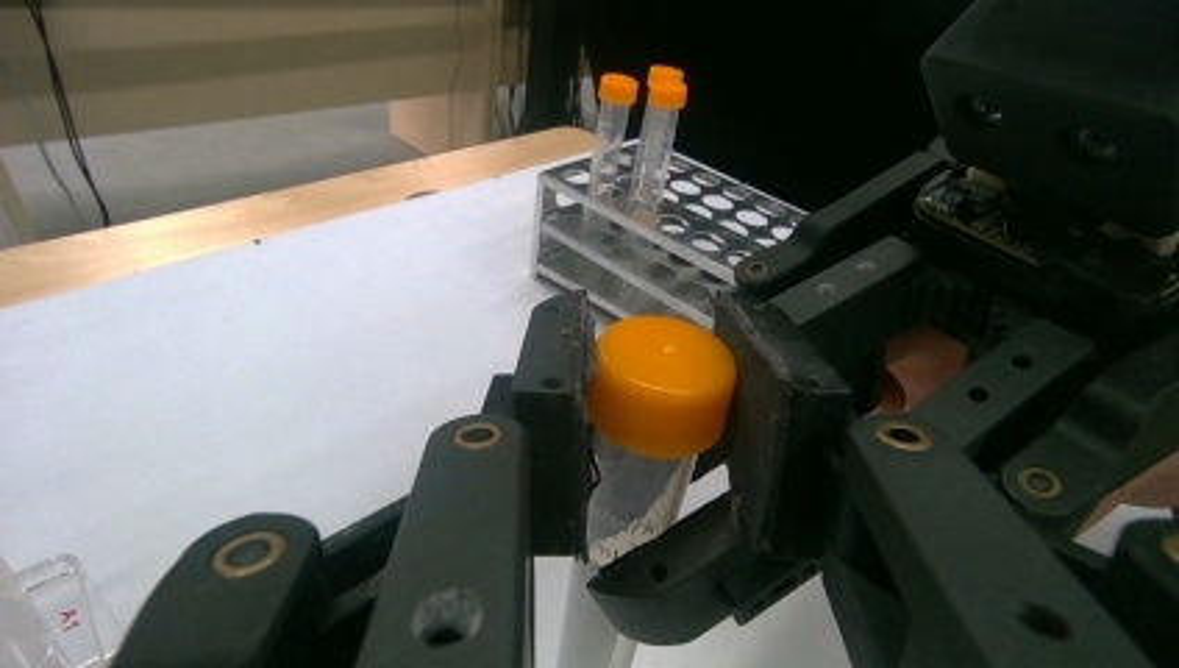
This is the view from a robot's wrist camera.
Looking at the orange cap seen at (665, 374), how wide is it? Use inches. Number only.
0.8
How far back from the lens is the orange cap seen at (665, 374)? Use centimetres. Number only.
9.2
